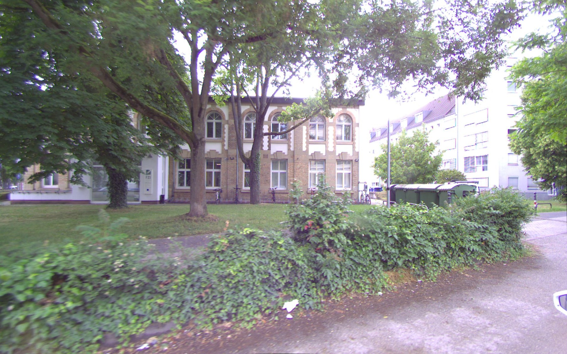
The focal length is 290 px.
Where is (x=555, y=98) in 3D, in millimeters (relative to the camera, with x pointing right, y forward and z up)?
(10604, 11413, 3057)

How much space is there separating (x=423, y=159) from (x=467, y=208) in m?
31.5

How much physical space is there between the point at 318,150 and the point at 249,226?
15397 mm

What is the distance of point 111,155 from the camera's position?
38.5 feet

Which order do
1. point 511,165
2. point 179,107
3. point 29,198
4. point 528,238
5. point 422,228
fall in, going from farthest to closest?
point 511,165
point 29,198
point 179,107
point 528,238
point 422,228

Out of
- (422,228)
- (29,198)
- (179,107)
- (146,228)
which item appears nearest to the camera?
(422,228)

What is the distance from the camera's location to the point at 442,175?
41.0 metres

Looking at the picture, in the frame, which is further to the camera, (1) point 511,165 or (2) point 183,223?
(1) point 511,165

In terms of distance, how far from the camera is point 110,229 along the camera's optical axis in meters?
7.04

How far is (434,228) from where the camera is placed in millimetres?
5003

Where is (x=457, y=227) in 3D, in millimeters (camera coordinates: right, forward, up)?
(3111, 5254, -848)

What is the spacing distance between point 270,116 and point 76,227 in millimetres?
16711

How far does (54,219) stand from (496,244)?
11501 millimetres

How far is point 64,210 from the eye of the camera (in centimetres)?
1188

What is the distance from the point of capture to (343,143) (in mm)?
22476

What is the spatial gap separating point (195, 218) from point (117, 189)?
7887 mm

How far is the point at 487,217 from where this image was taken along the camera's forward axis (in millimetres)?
5912

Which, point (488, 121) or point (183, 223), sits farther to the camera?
point (488, 121)

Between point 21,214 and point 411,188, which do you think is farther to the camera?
point 411,188

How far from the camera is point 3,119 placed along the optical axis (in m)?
8.79

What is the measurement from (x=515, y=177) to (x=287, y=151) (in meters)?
34.4

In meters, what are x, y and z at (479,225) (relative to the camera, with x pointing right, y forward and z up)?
(3.84, 5.76, -0.88)

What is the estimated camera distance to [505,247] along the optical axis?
602cm
